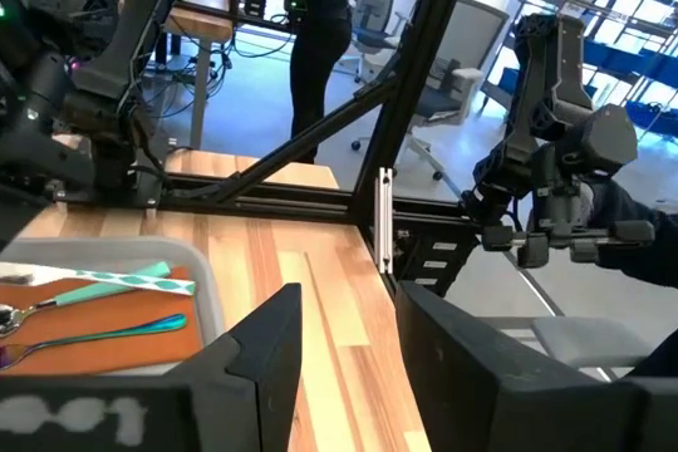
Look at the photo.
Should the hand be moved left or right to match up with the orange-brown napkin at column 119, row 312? Left.
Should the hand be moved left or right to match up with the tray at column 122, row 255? Left.
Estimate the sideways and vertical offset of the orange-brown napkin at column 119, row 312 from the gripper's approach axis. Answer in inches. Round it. Left by 8 in, down by 6 in.
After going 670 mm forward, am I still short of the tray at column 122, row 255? No.
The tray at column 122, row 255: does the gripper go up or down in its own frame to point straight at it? Down.
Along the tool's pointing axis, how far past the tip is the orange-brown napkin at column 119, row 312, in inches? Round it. 10 in.
